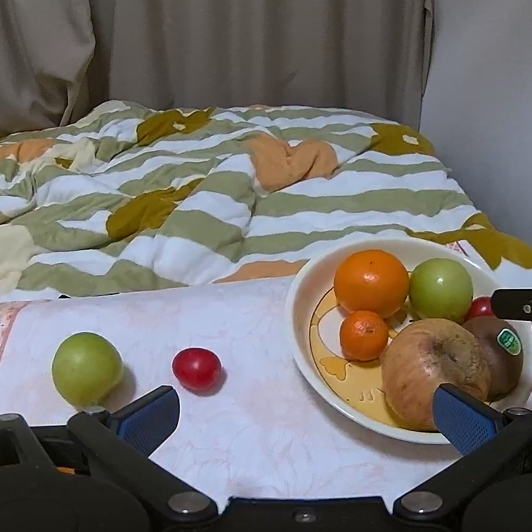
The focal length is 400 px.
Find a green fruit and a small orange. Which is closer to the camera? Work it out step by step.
Green fruit: at (88, 368), depth ≈ 22.9 cm
Small orange: at (364, 332), depth ≈ 27.6 cm
Compare the depths: 22.9 < 27.6
Answer: green fruit
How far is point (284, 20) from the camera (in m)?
1.06
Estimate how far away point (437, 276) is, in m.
0.30
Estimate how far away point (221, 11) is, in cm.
100.9
